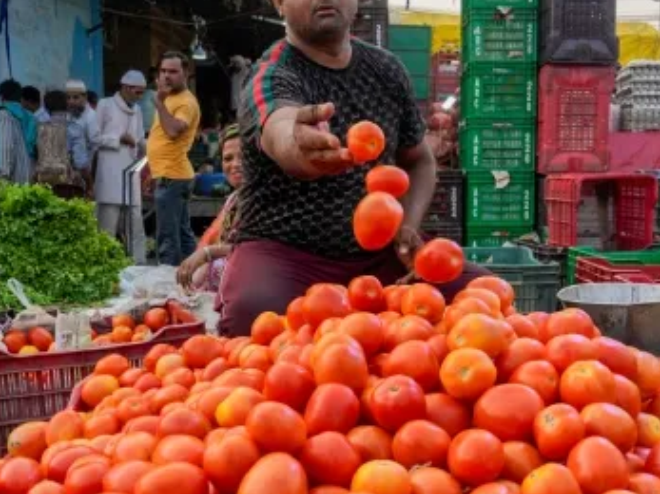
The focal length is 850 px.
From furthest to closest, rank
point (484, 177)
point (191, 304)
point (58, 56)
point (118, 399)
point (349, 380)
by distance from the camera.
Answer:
1. point (58, 56)
2. point (484, 177)
3. point (191, 304)
4. point (118, 399)
5. point (349, 380)

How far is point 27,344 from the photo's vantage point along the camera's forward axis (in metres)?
4.60

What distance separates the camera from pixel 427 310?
2.27m

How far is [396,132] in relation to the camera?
11.6 ft

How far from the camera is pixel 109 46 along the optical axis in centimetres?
1580

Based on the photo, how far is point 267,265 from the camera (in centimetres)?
326

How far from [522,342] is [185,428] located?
80 centimetres

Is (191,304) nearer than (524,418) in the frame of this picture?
No

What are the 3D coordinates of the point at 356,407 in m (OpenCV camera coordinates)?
(0.06, 0.35, 1.83)

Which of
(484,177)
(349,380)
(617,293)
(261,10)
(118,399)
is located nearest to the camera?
(349,380)

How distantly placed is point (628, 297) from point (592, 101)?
4456 mm

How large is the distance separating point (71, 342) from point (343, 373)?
9.48 ft

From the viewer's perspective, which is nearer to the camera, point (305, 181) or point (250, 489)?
point (250, 489)

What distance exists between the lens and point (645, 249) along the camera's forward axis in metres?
6.66

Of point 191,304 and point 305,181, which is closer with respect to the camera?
point 305,181

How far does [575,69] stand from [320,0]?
5443 millimetres

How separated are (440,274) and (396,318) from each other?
27 cm

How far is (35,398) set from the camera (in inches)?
162

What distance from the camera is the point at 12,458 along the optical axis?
211 centimetres

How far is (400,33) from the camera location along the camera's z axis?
11755 millimetres

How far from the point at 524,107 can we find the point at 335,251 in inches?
214

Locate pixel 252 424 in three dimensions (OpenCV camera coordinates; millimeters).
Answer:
(-152, 351, 1682)

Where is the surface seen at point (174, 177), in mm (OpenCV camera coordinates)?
(-1560, -697, 8743)
